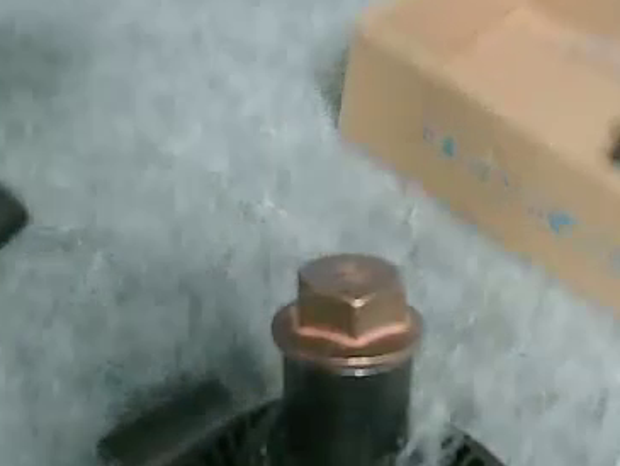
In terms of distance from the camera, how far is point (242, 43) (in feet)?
1.048

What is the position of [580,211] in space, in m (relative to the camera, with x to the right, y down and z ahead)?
(0.082, -0.007, 0.227)

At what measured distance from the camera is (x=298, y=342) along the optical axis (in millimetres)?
102

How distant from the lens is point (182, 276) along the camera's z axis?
0.787ft

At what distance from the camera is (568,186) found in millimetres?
224

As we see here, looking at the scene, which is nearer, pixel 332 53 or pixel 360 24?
pixel 360 24

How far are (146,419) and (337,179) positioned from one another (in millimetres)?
113

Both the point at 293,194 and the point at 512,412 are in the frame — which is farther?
the point at 293,194

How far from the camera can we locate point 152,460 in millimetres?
185

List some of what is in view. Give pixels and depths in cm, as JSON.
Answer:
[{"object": "sleeved bolt", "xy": [345, 315], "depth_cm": 9.8}]

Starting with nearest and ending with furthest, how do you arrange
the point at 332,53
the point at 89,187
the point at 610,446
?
the point at 610,446
the point at 89,187
the point at 332,53

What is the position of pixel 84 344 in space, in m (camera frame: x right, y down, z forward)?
(-0.063, 0.031, 0.221)

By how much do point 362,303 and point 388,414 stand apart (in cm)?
1.7

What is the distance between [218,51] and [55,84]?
0.062 metres

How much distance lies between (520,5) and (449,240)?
0.522 ft

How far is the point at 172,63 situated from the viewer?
305 millimetres

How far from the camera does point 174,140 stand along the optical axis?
277 mm

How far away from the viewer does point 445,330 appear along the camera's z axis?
0.764 ft
